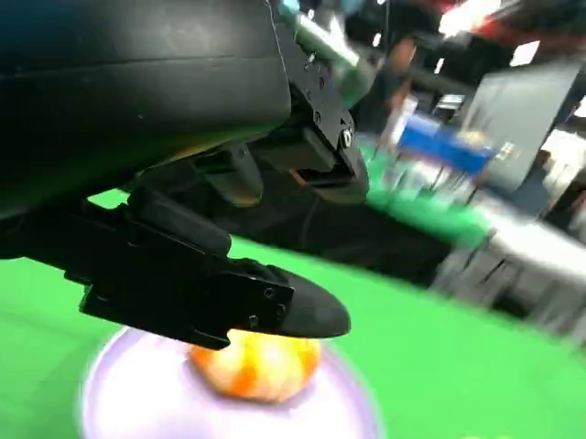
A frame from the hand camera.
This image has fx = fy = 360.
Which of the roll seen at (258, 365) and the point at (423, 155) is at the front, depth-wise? The roll seen at (258, 365)
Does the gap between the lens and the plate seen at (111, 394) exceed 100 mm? Yes
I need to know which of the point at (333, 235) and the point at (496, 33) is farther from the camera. The point at (496, 33)
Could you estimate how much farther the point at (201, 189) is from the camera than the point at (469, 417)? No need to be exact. 499 mm
